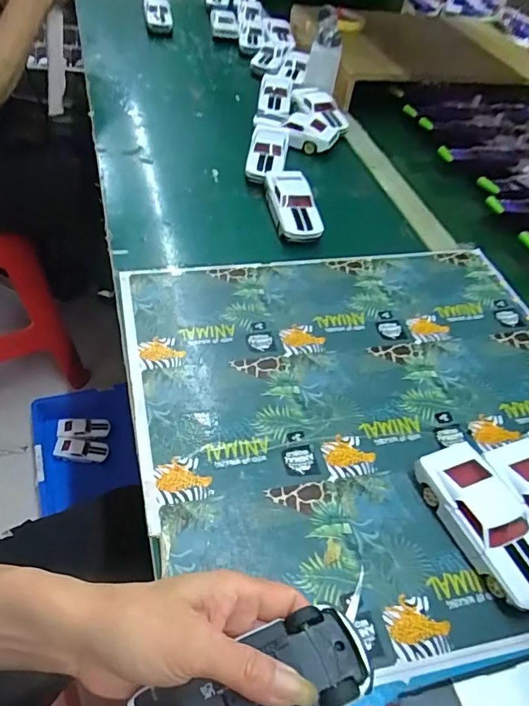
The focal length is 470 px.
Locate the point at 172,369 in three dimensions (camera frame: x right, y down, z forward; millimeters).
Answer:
(-90, 17, 450)

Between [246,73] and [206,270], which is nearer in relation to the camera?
[206,270]

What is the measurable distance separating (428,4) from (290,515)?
4.519 feet

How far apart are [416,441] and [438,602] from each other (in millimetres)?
141

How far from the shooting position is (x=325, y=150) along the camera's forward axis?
77.0cm

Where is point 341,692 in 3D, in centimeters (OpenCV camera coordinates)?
(4.0, 17.6, 22.6)

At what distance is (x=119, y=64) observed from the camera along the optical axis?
38.87 inches

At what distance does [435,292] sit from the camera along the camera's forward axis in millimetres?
580

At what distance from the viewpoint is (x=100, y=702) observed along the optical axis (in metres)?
0.628

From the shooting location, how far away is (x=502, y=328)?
1.795ft

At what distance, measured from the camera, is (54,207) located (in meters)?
1.051

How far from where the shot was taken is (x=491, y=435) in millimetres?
443

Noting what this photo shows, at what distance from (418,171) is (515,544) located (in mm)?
675

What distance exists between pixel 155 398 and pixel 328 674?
0.266m

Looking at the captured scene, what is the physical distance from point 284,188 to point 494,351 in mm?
325

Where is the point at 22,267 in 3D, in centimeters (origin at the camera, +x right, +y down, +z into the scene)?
(-55.8, -19.2, 107.8)

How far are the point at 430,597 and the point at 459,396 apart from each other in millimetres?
204

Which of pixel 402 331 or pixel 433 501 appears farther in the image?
pixel 402 331

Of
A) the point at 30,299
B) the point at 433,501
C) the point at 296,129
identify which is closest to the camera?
the point at 433,501

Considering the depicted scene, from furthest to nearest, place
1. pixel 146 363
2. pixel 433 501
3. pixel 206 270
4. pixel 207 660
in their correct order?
pixel 206 270 → pixel 146 363 → pixel 433 501 → pixel 207 660

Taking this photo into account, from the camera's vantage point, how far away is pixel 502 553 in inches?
13.34

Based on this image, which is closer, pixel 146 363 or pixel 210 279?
pixel 146 363

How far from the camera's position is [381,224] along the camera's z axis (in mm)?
678
